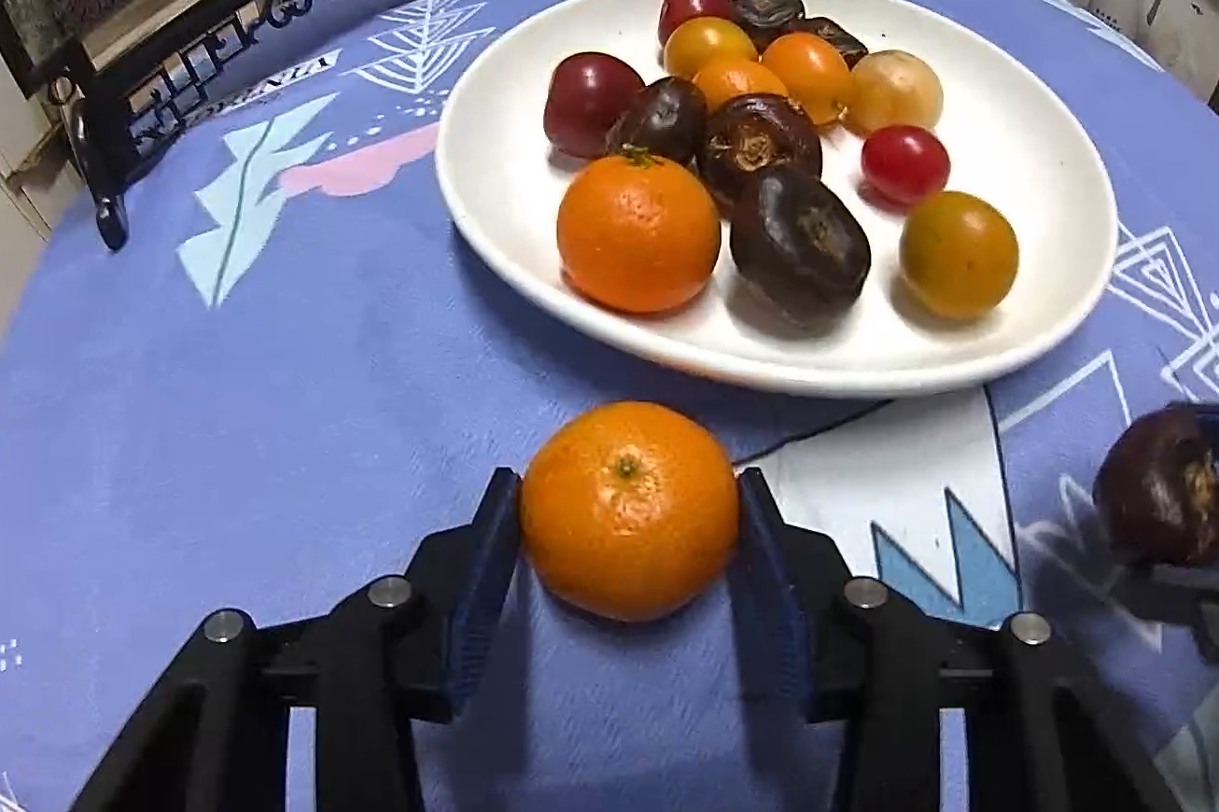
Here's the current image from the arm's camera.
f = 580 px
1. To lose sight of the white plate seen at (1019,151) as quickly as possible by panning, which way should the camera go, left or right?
Left
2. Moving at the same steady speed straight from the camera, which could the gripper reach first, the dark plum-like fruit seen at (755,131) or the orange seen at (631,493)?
The orange
